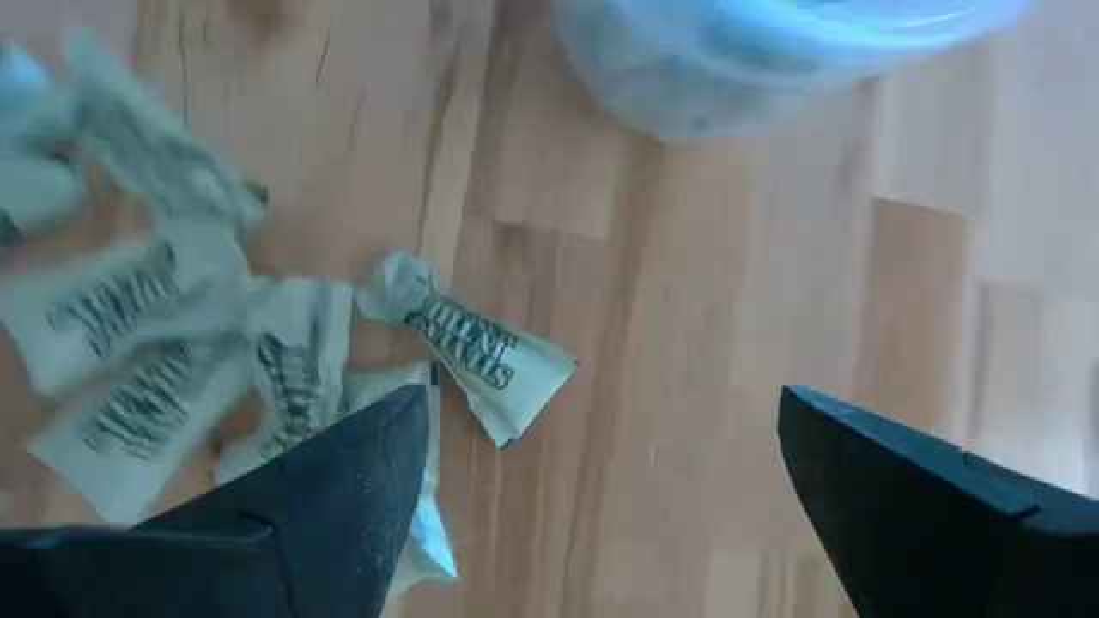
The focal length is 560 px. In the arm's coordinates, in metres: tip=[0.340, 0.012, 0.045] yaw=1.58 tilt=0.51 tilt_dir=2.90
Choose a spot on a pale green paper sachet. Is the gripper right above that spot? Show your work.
Pale green paper sachet: at (509, 368)
Where the gripper would land: (568, 398)
Gap right in the image ≈ -0.018 m
Gap up in the image ≈ 0.009 m
Image right, in the arm's axes = (cos(yaw), sin(yaw)) = (cos(1.58), sin(1.58)) = (-0.009, 1.000)
Image up, in the arm's axes = (-sin(yaw), cos(yaw)) = (-1.000, -0.009)
Move = gap right * image right + gap up * image up = -0.018 * (-0.009, 1.000) + 0.009 * (-1.000, -0.009) = (-0.009, -0.018) m
Goal = tip + move = (0.340, 0.012) + (-0.009, -0.018) = (0.331, -0.006) m
Distance to move = sqrt((-0.009)^2 + (-0.018)^2) = 0.02012 m
Lined up (within 0.02 m)? 0.02012 >= 0.02, so no
